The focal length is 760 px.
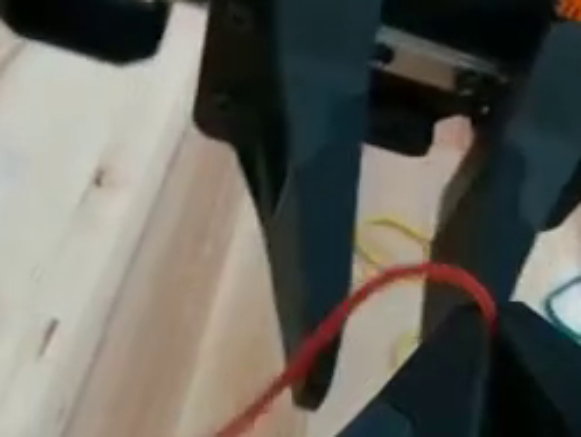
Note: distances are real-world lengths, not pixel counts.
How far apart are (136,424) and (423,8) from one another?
0.17 m

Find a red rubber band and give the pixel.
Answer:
[388,276]

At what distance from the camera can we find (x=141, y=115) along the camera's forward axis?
36.2 centimetres

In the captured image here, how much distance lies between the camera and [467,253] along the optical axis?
0.13 metres

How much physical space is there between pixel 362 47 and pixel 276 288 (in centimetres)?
4.6

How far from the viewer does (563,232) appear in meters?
0.41

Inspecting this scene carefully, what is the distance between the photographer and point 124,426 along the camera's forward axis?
26.1 cm

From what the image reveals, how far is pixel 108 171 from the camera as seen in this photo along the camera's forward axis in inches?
13.12

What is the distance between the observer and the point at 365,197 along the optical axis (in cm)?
37.4

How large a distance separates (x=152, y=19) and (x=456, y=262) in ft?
0.33

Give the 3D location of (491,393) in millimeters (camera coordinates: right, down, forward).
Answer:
(22, 20, 82)

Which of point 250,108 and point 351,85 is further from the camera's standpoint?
point 250,108

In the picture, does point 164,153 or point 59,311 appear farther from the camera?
point 164,153

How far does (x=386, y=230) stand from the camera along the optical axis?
1.190 feet

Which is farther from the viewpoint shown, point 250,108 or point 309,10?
point 250,108

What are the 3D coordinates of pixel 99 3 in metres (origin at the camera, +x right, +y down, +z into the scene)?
(-0.043, -0.050, 0.185)

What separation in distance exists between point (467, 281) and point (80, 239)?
21.3 cm

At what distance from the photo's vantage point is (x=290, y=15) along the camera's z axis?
0.14 meters
